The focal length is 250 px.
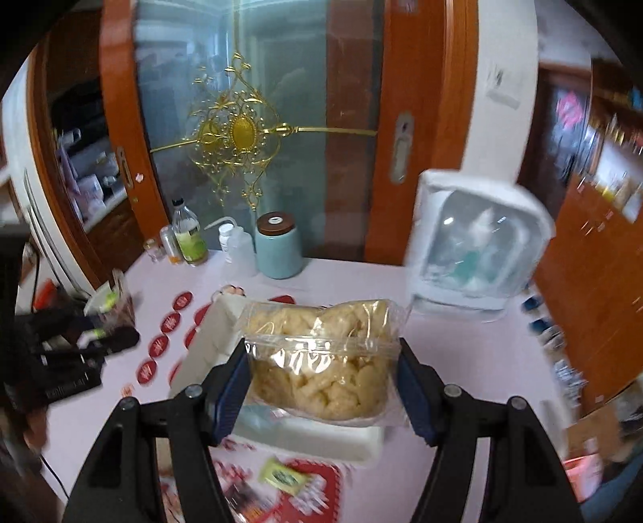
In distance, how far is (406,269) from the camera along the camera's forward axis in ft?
1.892

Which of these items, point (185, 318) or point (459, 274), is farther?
point (185, 318)

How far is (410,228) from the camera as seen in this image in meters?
0.568

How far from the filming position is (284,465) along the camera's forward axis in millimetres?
292

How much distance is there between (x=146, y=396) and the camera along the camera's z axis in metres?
0.353

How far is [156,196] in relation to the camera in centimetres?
57.8

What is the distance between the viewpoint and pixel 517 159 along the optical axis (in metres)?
0.378

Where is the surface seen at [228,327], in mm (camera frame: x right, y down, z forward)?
(-190, 101, 464)

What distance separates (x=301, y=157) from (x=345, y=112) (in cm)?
14.5

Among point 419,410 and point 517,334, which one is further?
point 517,334

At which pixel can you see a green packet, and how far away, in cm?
(283, 475), 27.4 cm

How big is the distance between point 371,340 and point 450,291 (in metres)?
0.381

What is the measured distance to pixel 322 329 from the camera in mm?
117

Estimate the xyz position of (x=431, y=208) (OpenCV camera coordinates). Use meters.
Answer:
(0.178, -0.111, 0.362)

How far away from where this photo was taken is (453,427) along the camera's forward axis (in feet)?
0.180

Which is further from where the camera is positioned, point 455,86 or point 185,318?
point 185,318

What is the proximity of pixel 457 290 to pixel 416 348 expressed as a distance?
14.0 cm

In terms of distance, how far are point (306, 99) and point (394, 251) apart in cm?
43.2
